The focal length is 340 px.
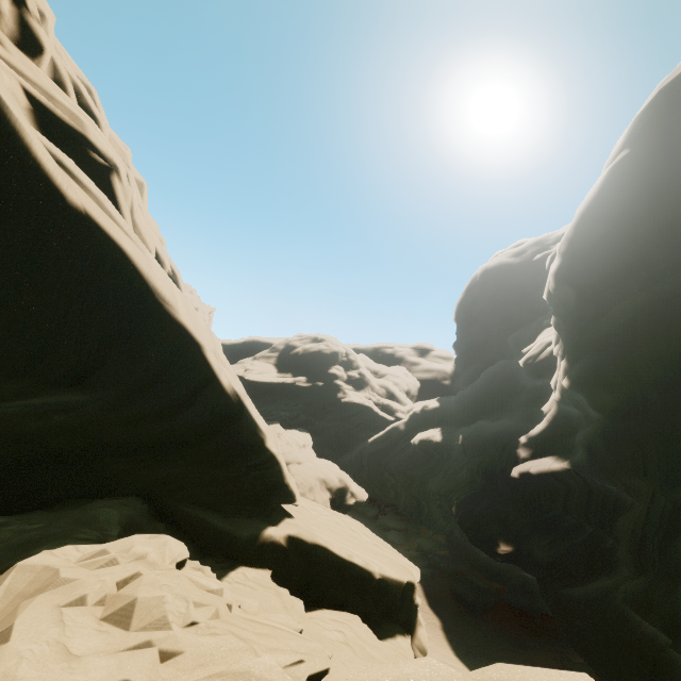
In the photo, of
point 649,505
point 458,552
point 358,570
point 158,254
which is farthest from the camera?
point 458,552

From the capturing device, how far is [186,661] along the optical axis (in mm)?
3004

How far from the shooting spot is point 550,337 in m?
37.4

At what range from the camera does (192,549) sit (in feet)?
28.7

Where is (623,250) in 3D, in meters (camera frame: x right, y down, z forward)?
(17.53, -5.58, 21.12)

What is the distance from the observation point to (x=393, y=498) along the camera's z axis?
5047cm

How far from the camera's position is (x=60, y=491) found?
8.90 metres

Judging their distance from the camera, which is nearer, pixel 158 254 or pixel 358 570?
pixel 358 570

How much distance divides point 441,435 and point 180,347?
1759 inches

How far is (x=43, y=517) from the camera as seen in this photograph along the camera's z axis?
7375 mm

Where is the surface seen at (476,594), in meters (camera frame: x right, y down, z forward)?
(11.92, 22.29, 29.91)

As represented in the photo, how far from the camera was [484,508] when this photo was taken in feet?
100

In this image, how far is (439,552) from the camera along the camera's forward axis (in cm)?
3603

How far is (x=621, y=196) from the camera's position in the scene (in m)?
20.5

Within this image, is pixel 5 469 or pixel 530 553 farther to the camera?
pixel 530 553

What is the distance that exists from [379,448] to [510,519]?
2823cm

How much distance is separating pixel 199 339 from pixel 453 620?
106 ft

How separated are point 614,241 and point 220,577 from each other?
26.9 metres

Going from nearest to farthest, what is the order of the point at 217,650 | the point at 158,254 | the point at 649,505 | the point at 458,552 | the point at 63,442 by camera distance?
the point at 217,650
the point at 63,442
the point at 158,254
the point at 649,505
the point at 458,552

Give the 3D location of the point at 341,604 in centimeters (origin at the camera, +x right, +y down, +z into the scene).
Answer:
(2, 778, 1002)

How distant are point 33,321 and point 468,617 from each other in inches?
1408

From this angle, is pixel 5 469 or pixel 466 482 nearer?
pixel 5 469

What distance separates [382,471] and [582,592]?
33.3 meters
